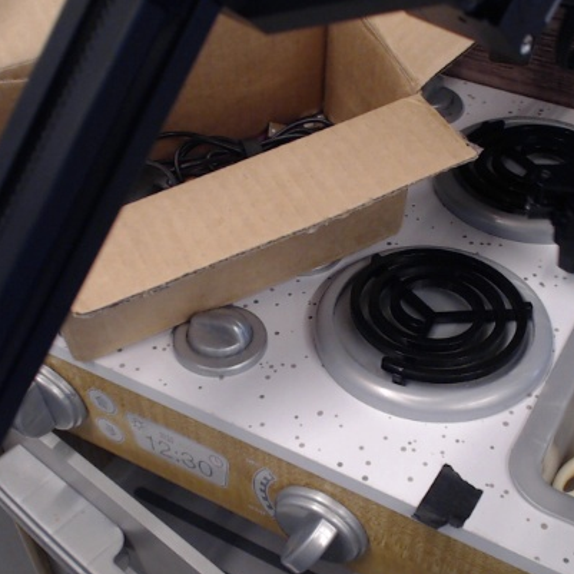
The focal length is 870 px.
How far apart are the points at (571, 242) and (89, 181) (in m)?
0.38
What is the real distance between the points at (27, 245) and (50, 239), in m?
0.005
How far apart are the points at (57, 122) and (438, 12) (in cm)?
8.8
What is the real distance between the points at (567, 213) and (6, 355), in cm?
37.2
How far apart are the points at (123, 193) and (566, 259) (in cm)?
37.9
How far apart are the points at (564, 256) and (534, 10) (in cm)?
33.5
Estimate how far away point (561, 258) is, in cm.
51.4
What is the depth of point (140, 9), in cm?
16.2
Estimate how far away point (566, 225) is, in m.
0.49
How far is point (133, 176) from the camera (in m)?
0.18
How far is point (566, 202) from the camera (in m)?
0.49
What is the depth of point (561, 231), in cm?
49.7
